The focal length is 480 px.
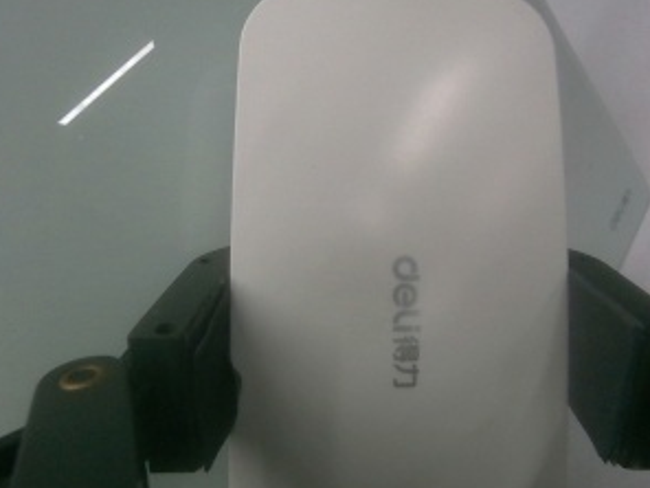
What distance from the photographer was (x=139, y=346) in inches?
2.68

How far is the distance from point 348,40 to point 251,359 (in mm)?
60

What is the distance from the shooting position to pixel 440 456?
0.073 meters

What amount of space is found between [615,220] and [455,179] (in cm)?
14.1

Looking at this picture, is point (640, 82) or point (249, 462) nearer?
point (249, 462)

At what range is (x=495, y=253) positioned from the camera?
0.080 metres

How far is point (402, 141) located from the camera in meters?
0.084

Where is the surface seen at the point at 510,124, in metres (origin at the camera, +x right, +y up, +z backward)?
(0.034, 0.022, -0.085)

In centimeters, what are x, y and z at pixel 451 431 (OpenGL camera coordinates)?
(2.0, -3.0, -7.4)

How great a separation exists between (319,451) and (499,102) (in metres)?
0.068

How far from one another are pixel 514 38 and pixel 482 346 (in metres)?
0.057

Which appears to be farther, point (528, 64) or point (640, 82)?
point (640, 82)

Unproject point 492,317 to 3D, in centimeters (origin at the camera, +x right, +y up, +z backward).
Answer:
(2.8, -1.2, -7.7)

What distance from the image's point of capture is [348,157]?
84 millimetres

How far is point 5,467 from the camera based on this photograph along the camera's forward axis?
6.5 centimetres

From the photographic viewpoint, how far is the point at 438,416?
74mm

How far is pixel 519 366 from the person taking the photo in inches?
3.00

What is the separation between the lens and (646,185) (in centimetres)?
20.1

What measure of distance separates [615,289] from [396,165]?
41mm

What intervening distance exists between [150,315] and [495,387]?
56mm
